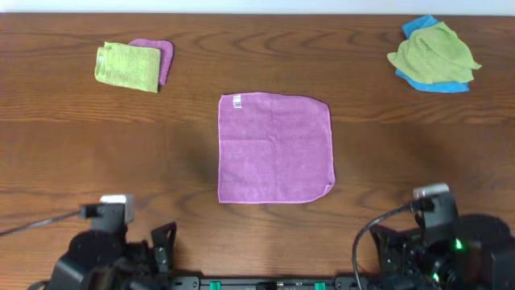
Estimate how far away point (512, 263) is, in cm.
38.1
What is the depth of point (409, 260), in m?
0.513
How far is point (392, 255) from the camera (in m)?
0.530
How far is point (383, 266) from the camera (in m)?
0.540
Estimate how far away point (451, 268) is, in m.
0.462
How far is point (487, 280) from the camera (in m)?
0.397
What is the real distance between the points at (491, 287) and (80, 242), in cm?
45.0
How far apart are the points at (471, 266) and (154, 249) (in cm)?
40.9
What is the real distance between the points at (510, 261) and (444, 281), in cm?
10.4
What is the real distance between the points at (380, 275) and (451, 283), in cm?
26.3
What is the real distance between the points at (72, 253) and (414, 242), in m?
0.428
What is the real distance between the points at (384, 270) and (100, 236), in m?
0.396
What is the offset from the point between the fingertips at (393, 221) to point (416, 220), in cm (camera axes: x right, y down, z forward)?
4.1, -0.1, 0.8
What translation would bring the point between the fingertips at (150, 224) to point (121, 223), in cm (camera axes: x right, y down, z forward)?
-4.6, -0.2, -0.4
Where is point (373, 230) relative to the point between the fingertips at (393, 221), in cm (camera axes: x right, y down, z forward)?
-4.1, 0.9, -2.3
